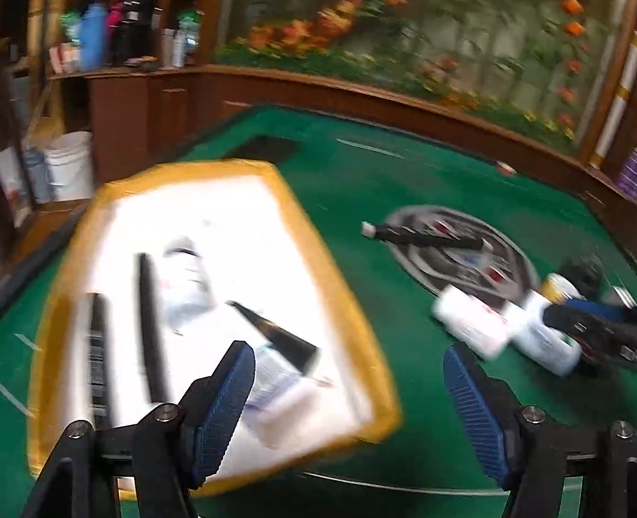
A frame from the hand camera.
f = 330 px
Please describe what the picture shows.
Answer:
A black two-fingered gripper reaches over a green table holding a yellow-rimmed white tray of black and white items, with more bottles and dark objects to the right and a mural of orange flowers behind.
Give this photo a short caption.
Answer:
Robot gripper over a cluttered green table
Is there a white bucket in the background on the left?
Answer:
Yes, there is.
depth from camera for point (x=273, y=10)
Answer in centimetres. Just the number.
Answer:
111.5
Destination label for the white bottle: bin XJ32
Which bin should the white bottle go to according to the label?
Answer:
Bin XJ32
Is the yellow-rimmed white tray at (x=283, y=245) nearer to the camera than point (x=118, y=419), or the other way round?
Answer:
point (x=118, y=419)
